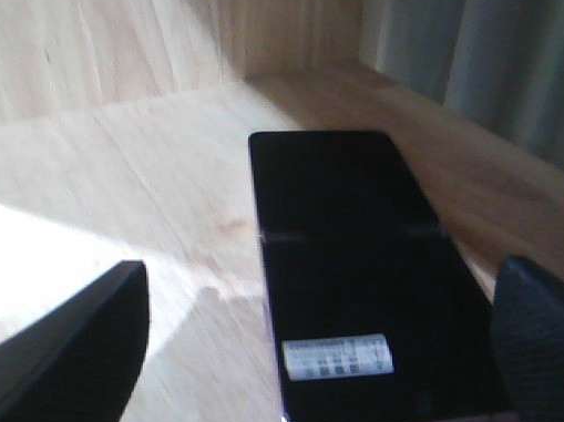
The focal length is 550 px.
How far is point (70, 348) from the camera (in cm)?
8.4
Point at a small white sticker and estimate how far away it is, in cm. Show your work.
Location: (339, 357)
Endpoints: (285, 361), (390, 353)
Size in the image = √((390 - 285)² + (361 - 353)²) = 105 px
Real size ≈ 3.4 cm
Distance = focal length × real size / size in the image = 550 × 3.4 / 105 = 17.8 cm
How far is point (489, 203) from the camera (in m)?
0.27
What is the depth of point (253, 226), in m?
0.24
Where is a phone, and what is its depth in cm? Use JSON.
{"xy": [379, 312], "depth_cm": 19.2}
